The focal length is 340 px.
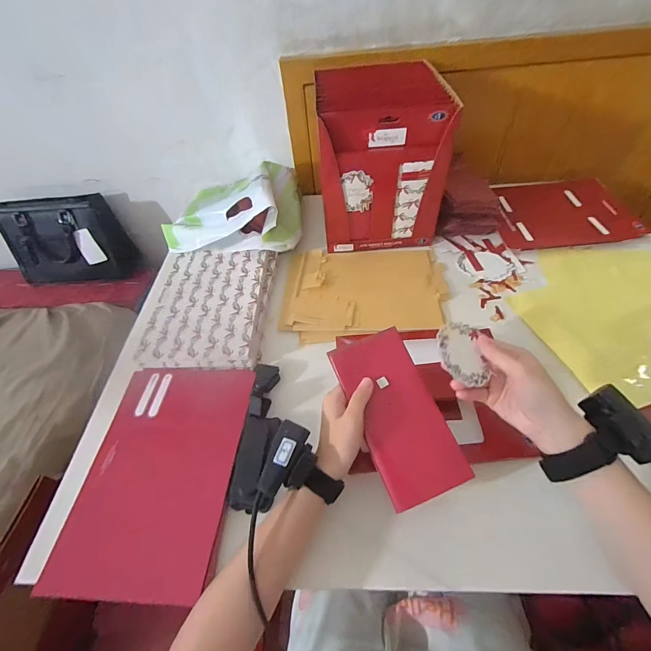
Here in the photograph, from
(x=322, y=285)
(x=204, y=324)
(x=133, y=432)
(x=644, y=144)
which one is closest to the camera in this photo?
(x=133, y=432)

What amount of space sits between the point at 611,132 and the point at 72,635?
55.28 inches

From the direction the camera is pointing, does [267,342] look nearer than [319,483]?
No

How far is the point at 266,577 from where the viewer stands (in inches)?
12.43

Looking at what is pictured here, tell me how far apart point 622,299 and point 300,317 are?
51.7 cm

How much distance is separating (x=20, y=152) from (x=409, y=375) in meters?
1.013

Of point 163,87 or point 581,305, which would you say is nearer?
point 581,305

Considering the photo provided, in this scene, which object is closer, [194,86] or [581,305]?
[581,305]

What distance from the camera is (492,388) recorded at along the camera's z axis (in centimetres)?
35.7

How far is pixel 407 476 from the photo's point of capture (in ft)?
1.149

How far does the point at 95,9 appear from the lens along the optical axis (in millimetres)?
609

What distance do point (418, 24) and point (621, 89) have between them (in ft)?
1.418

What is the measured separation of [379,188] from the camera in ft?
1.840

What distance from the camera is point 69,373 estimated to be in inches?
26.63

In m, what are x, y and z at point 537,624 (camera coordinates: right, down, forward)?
(0.316, 0.444, 0.505)

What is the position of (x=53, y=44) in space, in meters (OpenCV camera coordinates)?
(-0.524, -0.541, 0.653)

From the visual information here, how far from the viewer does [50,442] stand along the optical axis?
574 millimetres

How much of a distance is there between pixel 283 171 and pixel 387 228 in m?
0.265

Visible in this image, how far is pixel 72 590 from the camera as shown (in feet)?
1.222

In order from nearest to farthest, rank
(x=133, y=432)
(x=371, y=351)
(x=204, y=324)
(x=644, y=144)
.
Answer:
(x=371, y=351) → (x=133, y=432) → (x=204, y=324) → (x=644, y=144)

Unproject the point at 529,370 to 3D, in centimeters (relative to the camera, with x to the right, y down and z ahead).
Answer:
(20.0, 4.4, 33.2)

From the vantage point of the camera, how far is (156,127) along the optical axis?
2.514ft

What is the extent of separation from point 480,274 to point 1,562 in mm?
834
